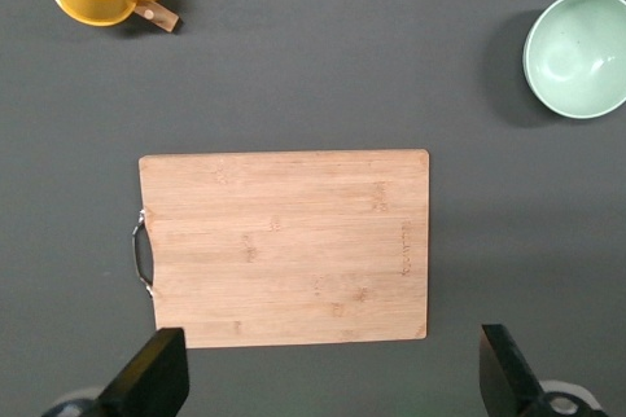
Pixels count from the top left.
At which pixel can you see a wooden cutting board, and how far away, in cm?
[287, 247], 60 cm
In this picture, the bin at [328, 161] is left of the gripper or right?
bin not visible
